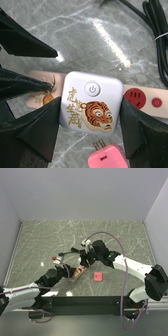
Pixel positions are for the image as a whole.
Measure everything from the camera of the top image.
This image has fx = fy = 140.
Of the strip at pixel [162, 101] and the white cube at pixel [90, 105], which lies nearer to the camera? white cube
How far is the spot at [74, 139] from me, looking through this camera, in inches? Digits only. 11.2
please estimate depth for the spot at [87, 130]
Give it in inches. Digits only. 5.0
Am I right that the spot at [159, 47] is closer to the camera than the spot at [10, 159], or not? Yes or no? no
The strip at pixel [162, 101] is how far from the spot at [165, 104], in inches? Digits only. 0.3
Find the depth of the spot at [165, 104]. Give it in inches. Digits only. 8.3
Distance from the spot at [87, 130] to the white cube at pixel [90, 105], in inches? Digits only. 0.9
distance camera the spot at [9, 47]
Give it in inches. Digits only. 8.1
